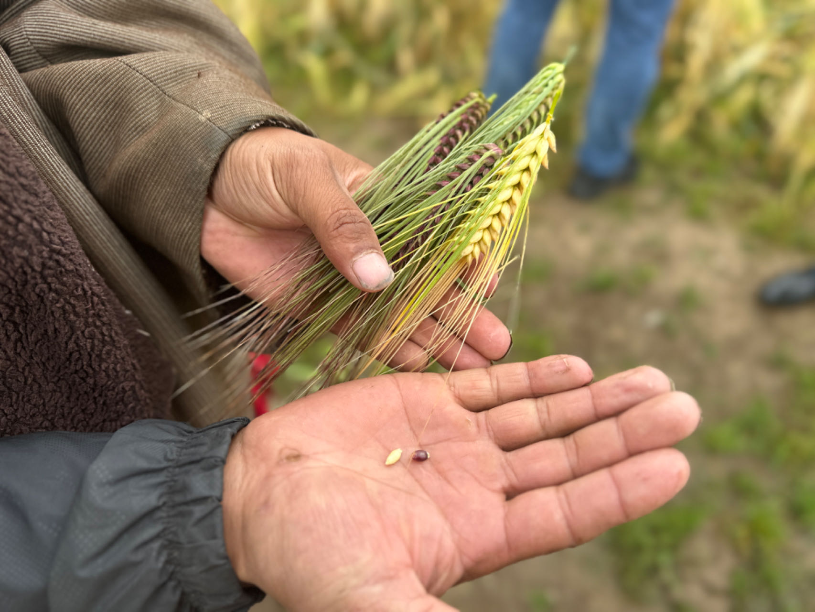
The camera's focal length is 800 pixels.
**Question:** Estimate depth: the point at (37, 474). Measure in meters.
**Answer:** 0.794

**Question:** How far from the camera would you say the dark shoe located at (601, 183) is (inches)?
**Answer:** 80.4

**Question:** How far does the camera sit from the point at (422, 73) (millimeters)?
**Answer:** 2291

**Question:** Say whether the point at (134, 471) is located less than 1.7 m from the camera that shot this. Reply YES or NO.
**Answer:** YES.

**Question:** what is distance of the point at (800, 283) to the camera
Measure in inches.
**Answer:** 68.8

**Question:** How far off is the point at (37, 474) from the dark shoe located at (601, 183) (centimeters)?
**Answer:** 159.4

